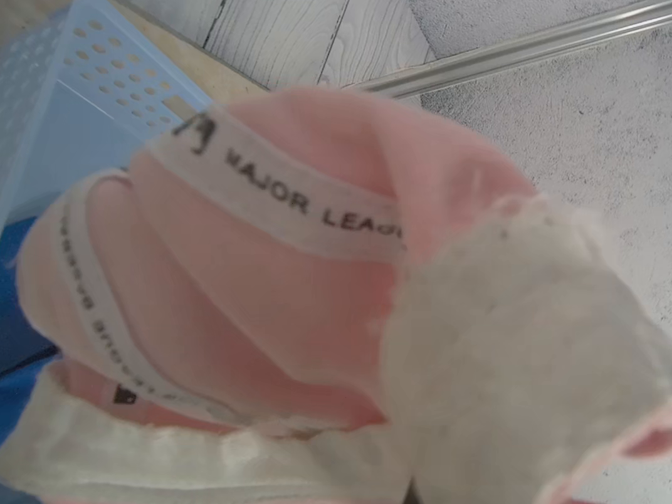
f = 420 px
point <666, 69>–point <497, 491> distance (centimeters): 69
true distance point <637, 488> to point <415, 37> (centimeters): 68
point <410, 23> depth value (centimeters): 54
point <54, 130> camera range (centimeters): 38
